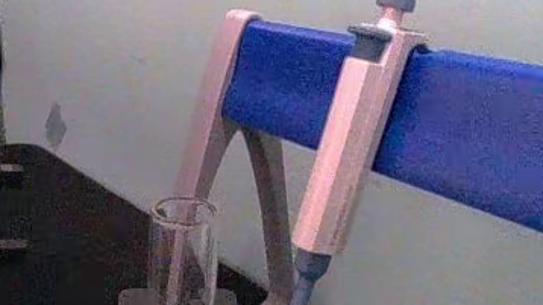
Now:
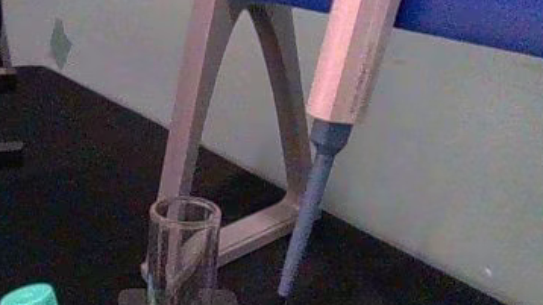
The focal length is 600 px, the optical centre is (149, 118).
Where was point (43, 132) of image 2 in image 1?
[35, 216]
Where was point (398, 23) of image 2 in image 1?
[374, 168]
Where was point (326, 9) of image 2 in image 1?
[312, 147]
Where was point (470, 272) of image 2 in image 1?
out of view
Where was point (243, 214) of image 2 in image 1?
out of view
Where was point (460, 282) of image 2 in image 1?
out of view
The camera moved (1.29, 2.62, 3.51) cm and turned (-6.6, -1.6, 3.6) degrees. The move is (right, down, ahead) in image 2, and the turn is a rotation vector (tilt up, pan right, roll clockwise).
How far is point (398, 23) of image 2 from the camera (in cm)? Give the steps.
Same point in image 1: (374, 168)
Lens distortion: small
With the camera's turn undone = (374, 168) rotated by (6.6, 1.6, -3.6) degrees = (393, 84)
Parallax in y = 84 - 23 = 61 px
Pixels from centre = 84 - 118 = -34 px
Depth = (focal length * move down - pixels from centre * move ahead) / parallax = (600 * 2.62 - (-34) * 3.51) / 61 = (1572 - (-119.34)) / 61 = 1691.34 / 61 = 27.7 cm
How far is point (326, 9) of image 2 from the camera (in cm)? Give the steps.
Same point in image 1: (312, 147)
Lens distortion: small
With the camera's turn undone = (312, 147) rotated by (6.6, 1.6, -3.6) degrees = (330, 67)
Parallax in y = 67 - 9 = 58 px
Pixels from centre = 67 - 118 = -51 px
Depth = (focal length * move down - pixels from centre * move ahead) / parallax = (600 * 2.62 - (-51) * 3.51) / 58 = (1572 - (-179.01)) / 58 = 1751.01 / 58 = 30.2 cm
